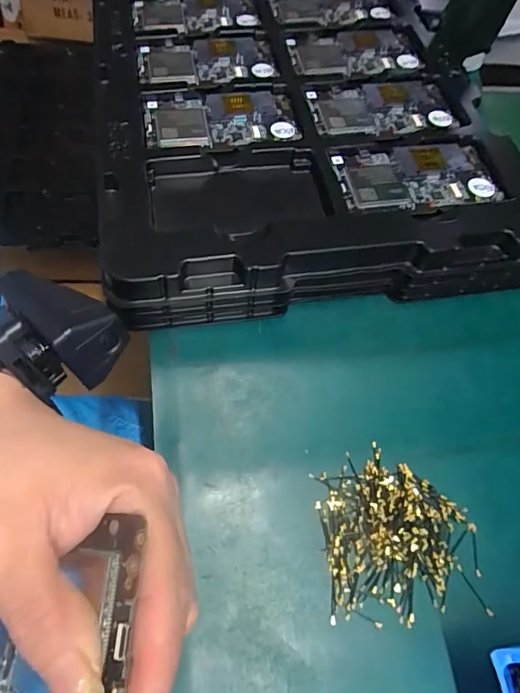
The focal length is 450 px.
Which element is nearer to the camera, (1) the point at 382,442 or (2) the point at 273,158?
(1) the point at 382,442

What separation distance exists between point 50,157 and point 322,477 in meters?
0.763

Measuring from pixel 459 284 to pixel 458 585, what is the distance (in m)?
0.207

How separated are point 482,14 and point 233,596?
549 mm

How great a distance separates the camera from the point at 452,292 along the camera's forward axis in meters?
0.360

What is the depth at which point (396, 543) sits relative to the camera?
10.56 inches

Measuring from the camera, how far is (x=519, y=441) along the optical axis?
0.309 meters

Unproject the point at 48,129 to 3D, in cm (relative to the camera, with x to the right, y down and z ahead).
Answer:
(-40.3, -41.3, 80.5)

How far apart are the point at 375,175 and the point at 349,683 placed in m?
0.329

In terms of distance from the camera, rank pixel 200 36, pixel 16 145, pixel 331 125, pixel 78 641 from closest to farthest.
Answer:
pixel 78 641, pixel 331 125, pixel 200 36, pixel 16 145

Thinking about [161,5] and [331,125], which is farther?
[161,5]

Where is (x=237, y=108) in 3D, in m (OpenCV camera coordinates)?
(-0.020, -0.206, 0.375)

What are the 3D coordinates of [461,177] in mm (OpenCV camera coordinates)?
(159, -135, 359)

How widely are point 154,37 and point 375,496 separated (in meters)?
0.448

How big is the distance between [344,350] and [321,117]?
20.9 centimetres

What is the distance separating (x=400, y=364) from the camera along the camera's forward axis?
1.069ft

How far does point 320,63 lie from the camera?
0.416 metres

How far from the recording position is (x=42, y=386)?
7.49 inches

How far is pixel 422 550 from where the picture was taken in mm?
269

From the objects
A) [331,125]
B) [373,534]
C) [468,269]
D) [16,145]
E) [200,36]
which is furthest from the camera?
[16,145]

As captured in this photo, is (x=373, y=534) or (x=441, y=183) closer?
(x=373, y=534)

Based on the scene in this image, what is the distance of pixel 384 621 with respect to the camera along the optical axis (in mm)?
251

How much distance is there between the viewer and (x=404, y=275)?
33.0 cm
